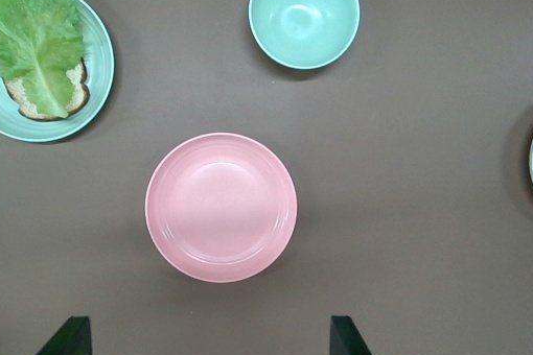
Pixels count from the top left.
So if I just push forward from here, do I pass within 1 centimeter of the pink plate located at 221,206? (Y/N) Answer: N
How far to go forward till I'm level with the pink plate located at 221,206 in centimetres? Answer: 38.5 centimeters
